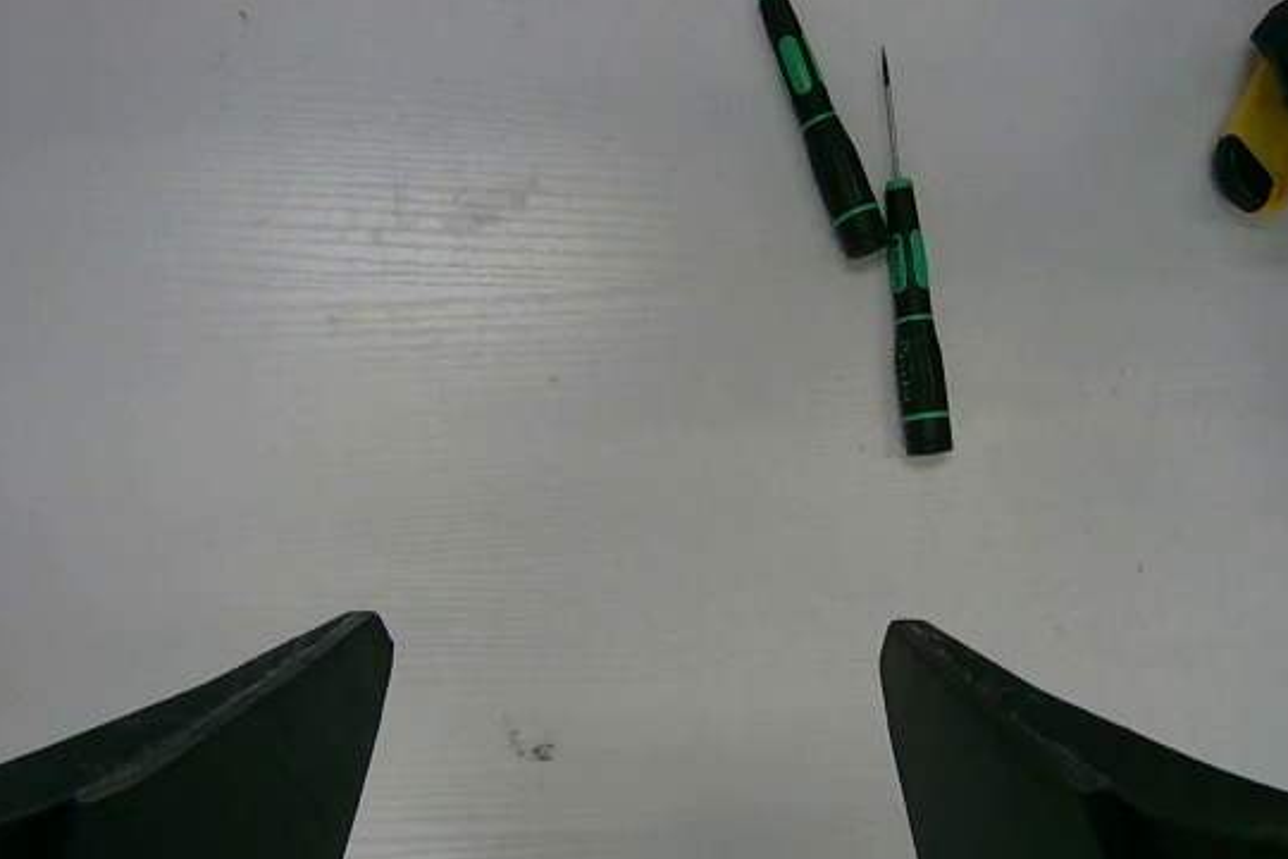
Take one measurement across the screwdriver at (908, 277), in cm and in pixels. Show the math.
Actual size ≈ 14.5 cm
Edge pixels: (882, 51), (929, 454)
Size in pixels = sqrt((929 - 882)^2 + (454 - 51)^2) = 406 px
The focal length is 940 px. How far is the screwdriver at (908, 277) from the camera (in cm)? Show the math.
Distance = focal length * actual size / size in pixels = 940 * 14.5 / 406 = 33.6 cm
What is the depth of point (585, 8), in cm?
31.8
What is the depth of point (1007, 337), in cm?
34.0
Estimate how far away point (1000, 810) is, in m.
0.100
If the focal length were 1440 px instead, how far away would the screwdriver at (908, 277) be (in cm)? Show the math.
Distance = focal length * actual size / size in pixels = 1440 * 14.5 / 406 = 51.4 cm
